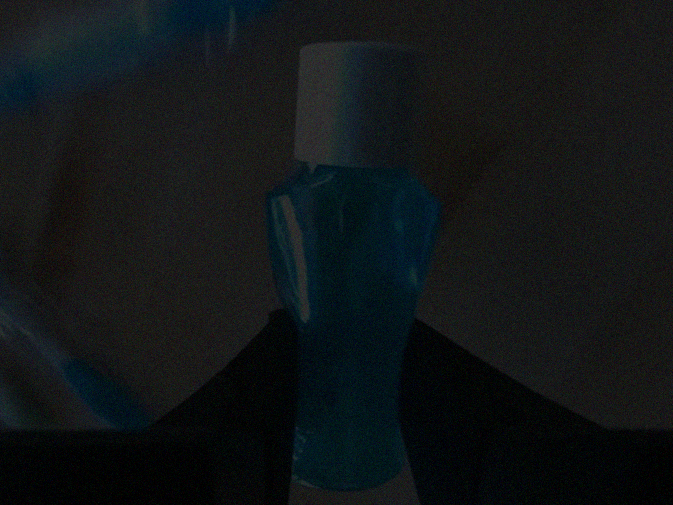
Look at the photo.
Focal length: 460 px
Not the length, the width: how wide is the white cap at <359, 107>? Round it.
Around 2 cm, I'd say.
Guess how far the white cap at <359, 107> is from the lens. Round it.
The white cap at <359, 107> sits about 8 cm away.
